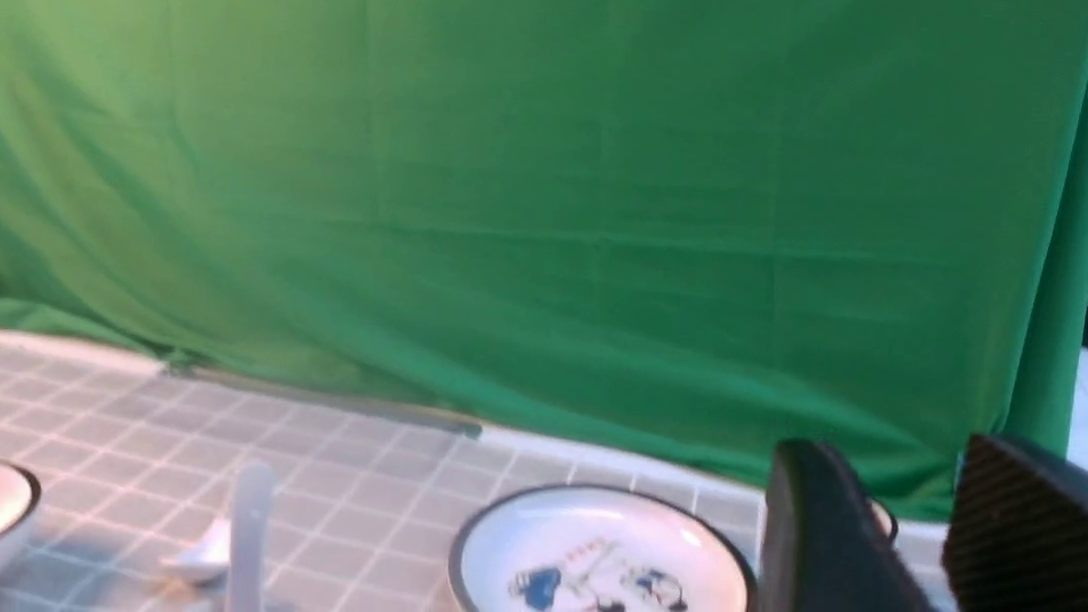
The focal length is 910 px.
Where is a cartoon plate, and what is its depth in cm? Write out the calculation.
Position in the image: (603, 552)
Opposite edges: (452, 547), (735, 547)
Size in the image = 735 - 452 = 283 px
Physical size ≈ 17.9 cm
Depth = focal length · physical size / size in the image = 910 · 17.9 / 283 = 57.6 cm
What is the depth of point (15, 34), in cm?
79.4
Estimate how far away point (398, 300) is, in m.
0.764
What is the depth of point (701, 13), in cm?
63.8
